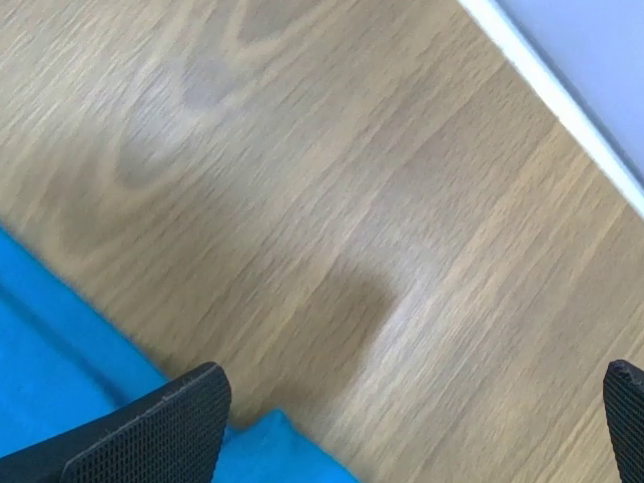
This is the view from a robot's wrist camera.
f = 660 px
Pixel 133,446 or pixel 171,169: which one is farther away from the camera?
Pixel 171,169.
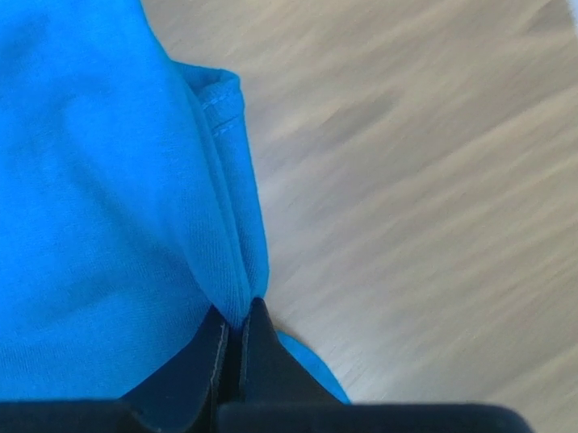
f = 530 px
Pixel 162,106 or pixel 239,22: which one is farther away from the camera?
Pixel 239,22.
